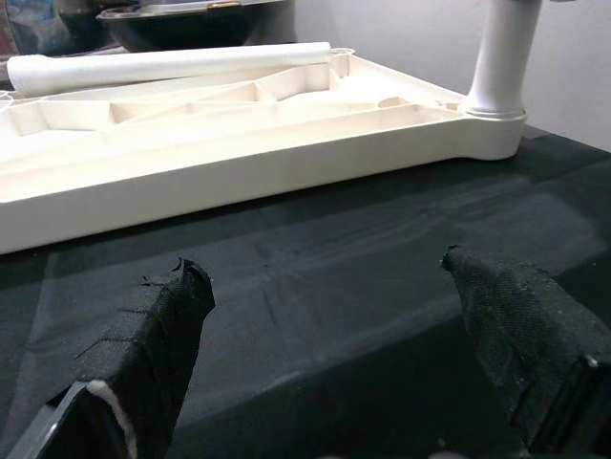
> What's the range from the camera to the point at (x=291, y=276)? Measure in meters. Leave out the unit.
0.210
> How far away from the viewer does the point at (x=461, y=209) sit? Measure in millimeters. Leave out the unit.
260
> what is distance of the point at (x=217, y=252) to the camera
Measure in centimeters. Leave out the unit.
22.5
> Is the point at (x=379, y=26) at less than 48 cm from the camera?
No
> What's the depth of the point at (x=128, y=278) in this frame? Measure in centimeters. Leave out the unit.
20.8
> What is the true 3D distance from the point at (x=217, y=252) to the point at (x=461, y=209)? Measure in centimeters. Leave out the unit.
16.2
